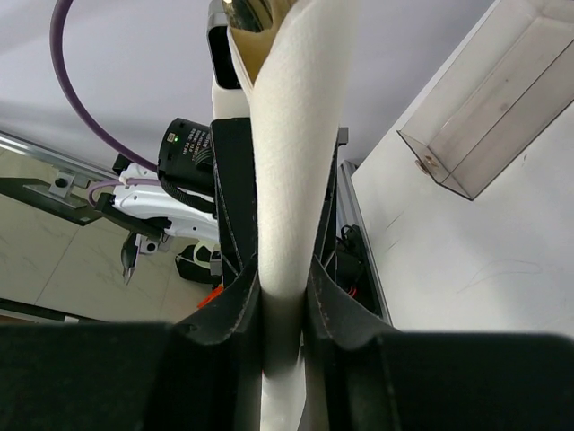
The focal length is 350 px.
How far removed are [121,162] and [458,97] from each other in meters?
0.504

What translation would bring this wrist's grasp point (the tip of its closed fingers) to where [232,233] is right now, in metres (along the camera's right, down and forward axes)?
(-0.025, -0.011, 0.019)

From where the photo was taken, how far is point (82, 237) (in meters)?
2.682

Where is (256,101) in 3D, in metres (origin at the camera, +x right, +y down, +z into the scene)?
(-0.007, -0.025, 0.074)

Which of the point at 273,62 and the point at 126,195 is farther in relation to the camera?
the point at 126,195

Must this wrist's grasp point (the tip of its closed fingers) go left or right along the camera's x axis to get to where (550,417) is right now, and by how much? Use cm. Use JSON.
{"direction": "right", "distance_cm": 2.3}

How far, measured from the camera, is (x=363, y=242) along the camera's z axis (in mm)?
640

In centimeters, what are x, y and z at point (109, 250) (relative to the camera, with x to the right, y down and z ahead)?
(-140.8, 23.6, 274.8)

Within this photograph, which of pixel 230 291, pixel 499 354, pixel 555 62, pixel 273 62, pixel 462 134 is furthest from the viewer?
pixel 462 134

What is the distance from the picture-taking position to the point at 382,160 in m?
0.691

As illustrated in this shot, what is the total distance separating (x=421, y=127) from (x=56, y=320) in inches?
105.58

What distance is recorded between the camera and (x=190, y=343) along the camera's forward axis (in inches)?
1.57

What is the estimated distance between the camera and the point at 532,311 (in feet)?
1.130

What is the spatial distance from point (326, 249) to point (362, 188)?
54.7 cm

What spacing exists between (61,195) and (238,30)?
86.3cm

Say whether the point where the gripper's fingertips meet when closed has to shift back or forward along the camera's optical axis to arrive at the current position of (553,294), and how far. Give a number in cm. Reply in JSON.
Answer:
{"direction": "forward", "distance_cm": 18.3}

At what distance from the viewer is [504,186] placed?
421 millimetres

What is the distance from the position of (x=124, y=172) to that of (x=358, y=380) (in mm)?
457

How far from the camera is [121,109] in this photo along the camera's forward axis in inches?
28.08

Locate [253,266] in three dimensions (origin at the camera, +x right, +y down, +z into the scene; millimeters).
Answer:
(-12, 16, 123)

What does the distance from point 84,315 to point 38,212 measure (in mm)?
869

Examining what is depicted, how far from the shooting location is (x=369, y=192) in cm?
69.7

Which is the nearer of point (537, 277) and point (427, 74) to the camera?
point (537, 277)

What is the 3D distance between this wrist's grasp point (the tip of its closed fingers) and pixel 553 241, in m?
0.335

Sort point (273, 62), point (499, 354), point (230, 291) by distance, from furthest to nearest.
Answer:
point (230, 291) → point (273, 62) → point (499, 354)

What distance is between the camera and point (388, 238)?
1.928ft

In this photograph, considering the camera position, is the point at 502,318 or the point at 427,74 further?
the point at 427,74
